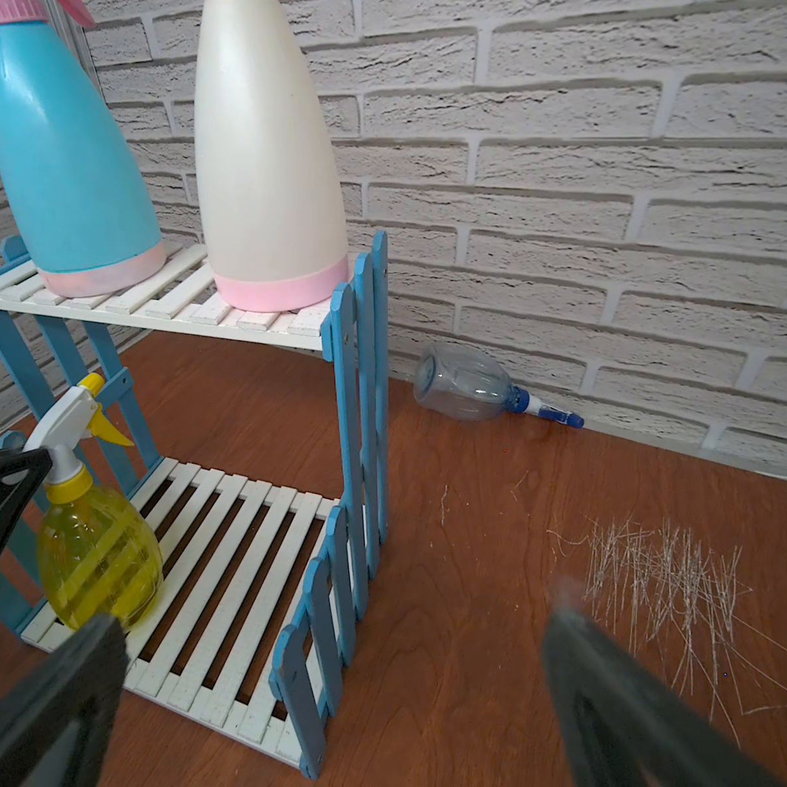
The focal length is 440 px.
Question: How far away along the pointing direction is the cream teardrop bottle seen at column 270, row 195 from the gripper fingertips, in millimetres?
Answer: 186

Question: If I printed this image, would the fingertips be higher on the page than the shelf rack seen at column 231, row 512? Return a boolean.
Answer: false

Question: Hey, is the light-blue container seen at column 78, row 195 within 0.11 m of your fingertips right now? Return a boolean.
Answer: false

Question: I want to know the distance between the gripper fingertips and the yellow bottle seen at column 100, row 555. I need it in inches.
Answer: 12.9

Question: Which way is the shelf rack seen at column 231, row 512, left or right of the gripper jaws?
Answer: left

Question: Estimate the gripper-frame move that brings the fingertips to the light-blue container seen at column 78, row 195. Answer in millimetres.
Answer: left: 160; up: 65; forward: 225

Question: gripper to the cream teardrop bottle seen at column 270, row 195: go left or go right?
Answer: left

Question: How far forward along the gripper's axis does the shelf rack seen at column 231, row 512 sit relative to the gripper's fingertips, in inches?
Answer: 12.8

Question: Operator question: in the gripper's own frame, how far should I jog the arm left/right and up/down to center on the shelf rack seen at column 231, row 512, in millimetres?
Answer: left: 124; down: 254

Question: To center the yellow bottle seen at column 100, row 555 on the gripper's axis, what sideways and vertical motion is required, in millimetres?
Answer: left: 191; down: 181

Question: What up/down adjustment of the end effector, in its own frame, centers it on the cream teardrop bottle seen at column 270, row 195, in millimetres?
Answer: up: 68

